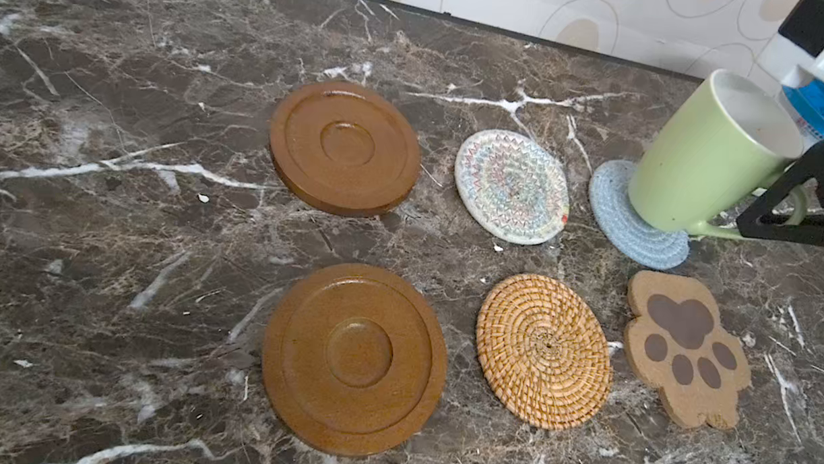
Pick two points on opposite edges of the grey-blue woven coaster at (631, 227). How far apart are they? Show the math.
True size ≈ 10.6 cm
Edge pixels: (596, 168), (671, 268)
Apparent size = √((671 - 596)² + (268 - 168)²) = 125 px
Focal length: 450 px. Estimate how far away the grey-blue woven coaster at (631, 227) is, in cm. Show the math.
Distance = focal length · true size / apparent size = 450 · 10.6 / 125 = 38.2 cm
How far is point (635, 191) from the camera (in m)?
0.391
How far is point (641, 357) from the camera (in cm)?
34.5
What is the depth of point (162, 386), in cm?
23.9
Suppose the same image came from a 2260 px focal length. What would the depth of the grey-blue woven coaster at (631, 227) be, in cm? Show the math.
Distance = focal length · true size / apparent size = 2260 · 10.6 / 125 = 191.6 cm
